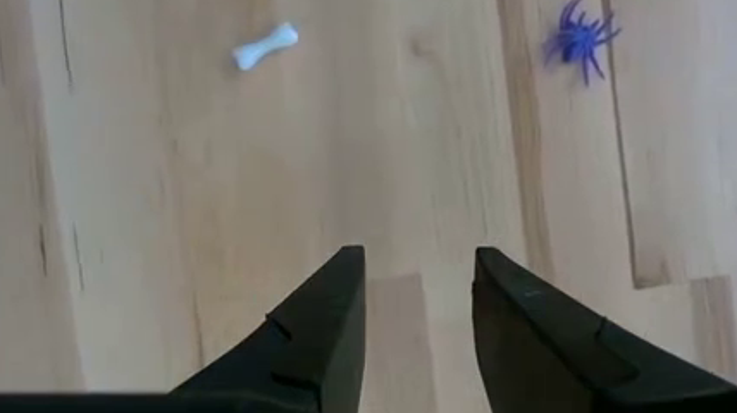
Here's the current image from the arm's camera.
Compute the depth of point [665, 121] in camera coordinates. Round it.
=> 23cm
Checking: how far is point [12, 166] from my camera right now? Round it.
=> 21cm
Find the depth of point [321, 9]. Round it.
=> 21cm
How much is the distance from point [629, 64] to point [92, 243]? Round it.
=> 22cm
